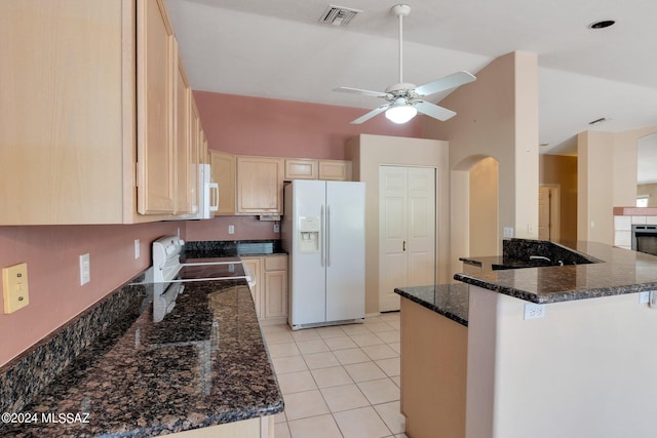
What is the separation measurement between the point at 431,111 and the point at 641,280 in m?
1.89

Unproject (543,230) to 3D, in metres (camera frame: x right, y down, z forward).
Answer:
(4.62, 0.24, 6.81)

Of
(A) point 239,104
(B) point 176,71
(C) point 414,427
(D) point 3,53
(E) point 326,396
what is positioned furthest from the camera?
(A) point 239,104

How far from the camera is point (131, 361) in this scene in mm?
1075

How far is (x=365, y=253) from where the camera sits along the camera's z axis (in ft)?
14.0

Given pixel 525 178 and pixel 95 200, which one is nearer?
pixel 95 200

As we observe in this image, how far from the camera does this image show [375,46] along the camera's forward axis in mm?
3428

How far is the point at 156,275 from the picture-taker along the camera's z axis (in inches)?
88.4

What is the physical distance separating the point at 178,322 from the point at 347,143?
3.73 m

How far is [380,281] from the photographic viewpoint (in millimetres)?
4383

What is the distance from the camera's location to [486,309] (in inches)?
49.5

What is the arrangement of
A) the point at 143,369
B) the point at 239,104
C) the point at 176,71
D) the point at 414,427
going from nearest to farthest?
the point at 143,369, the point at 176,71, the point at 414,427, the point at 239,104

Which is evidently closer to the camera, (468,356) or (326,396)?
(468,356)

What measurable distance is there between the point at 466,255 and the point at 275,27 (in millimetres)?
3936

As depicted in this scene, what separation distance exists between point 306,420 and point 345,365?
0.83 meters

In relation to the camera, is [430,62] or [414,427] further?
[430,62]

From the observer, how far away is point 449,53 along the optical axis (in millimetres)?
3592

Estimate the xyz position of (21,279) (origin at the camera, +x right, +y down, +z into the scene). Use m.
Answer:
(-0.82, 0.16, 0.84)

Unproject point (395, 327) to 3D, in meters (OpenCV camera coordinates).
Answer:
(0.83, 1.35, 3.93)

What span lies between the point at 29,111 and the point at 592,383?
7.14ft

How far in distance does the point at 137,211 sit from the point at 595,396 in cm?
193

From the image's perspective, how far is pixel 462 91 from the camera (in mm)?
4211

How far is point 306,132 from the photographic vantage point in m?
4.62
